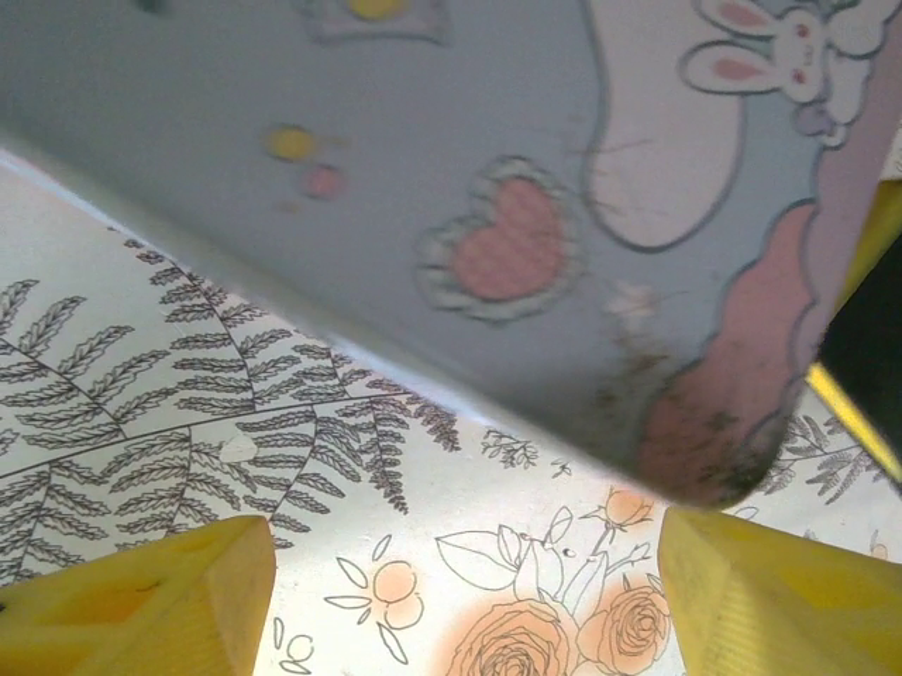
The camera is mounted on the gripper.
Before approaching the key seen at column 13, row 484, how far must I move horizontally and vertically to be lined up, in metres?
I don't see the key anywhere in the frame.
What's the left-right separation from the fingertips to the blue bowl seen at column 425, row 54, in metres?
I don't see any blue bowl in this image.
